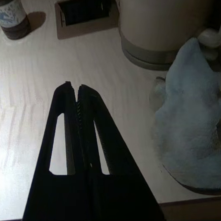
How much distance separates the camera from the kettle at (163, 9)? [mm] approx. 384 millimetres
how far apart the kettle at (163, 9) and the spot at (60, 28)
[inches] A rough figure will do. approx. 10 inches
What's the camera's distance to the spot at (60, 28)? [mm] approx. 569 millimetres
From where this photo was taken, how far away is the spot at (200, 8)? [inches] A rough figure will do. approx. 15 inches
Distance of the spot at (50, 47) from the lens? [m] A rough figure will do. approx. 0.54 metres
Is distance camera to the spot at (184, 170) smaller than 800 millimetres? yes
